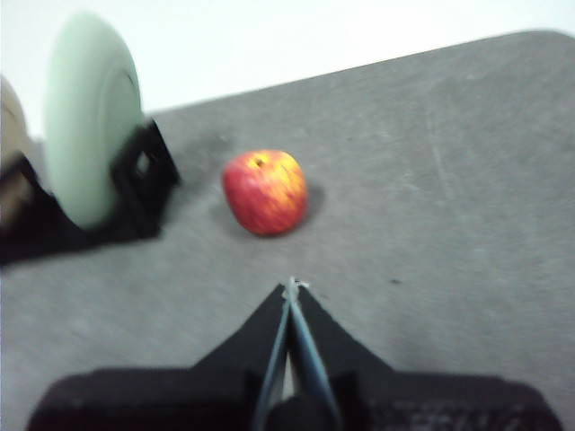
To grasp the apple at (262, 180), the gripper must open about 0.068m.
Along the camera's viewing axis, the apple at (262, 180) is 0.333m out.
